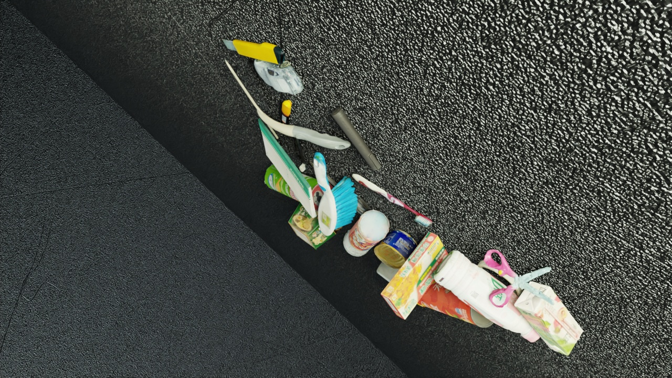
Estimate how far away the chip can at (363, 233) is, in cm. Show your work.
Opposite edges: (345, 249), (385, 215)
True size across the line of sight ≈ 12.4 cm
Size in pixels = √((385 − 345)² + (249 − 215)²) = 52 px
Focal length ≈ 480 px
Depth = focal length × true size ÷ size in pixels = 480 × 12.4 ÷ 52 = 114.5 cm
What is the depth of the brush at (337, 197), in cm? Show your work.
Opposite edges: (319, 152), (325, 235)
True size across the line of sight ≈ 17.1 cm
Size in pixels = √((325 − 319)² + (235 − 152)²) = 83 px
Depth = focal length × true size ÷ size in pixels = 480 × 17.1 ÷ 83 = 98.9 cm
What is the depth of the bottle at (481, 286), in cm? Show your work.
Opposite edges: (440, 264), (539, 337)
True size across the line of sight ≈ 21.3 cm
Size in pixels = √((539 − 440)² + (337 − 264)²) = 123 px
Depth = focal length × true size ÷ size in pixels = 480 × 21.3 ÷ 123 = 83.1 cm
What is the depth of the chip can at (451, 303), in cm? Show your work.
Opposite edges: (421, 297), (493, 324)
True size across the line of sight ≈ 16.6 cm
Size in pixels = √((493 − 421)² + (324 − 297)²) = 77 px
Depth = focal length × true size ÷ size in pixels = 480 × 16.6 ÷ 77 = 103.5 cm
